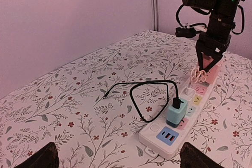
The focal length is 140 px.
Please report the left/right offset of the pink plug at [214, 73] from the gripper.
Right 23.0 cm

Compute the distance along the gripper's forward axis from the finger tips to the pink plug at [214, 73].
21.5 cm

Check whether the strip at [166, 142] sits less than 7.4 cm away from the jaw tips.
No

